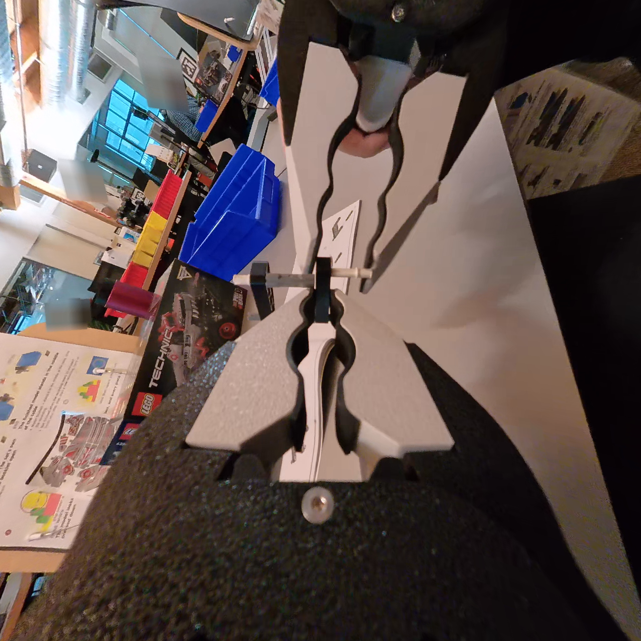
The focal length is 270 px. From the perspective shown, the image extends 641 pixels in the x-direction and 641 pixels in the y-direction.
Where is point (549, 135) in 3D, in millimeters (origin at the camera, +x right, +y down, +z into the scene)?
(409, -332, 481)

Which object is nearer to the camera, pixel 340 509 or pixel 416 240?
pixel 340 509

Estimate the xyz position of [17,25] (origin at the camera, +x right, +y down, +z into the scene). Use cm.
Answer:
(-451.3, -438.9, 400.2)

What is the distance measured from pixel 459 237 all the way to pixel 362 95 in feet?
0.48

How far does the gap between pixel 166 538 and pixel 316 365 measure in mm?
237

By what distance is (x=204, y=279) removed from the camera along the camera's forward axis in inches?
19.12

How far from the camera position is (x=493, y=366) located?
0.608 ft

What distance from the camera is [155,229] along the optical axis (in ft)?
6.10

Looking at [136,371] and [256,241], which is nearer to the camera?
[136,371]

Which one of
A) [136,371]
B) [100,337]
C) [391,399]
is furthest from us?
[100,337]

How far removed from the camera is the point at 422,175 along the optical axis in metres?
0.12

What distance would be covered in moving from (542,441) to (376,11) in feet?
0.74

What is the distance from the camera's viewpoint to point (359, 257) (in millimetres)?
327

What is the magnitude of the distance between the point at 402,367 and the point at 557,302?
190mm

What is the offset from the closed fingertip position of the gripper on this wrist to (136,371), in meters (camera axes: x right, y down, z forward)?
(-0.256, 0.085, 0.222)

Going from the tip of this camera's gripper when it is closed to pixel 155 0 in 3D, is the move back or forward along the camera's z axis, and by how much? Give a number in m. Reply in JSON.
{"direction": "forward", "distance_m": 0.624}

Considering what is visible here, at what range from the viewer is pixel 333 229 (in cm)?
38.6

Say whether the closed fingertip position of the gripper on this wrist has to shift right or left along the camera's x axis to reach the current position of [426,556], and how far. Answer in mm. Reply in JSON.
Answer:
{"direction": "right", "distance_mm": 17}

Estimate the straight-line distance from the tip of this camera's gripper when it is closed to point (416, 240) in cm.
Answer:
16.8

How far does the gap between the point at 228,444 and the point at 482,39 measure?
0.18 metres

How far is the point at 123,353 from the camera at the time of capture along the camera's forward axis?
478 mm

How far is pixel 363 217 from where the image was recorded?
34.9 cm

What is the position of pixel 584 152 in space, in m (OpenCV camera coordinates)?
(0.522, -0.333, 0.533)

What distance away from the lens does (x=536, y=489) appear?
0.06 m

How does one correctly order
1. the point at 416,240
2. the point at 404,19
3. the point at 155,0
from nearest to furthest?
1. the point at 404,19
2. the point at 416,240
3. the point at 155,0

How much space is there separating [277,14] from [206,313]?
110.1 cm

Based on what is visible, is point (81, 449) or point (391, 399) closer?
point (391, 399)
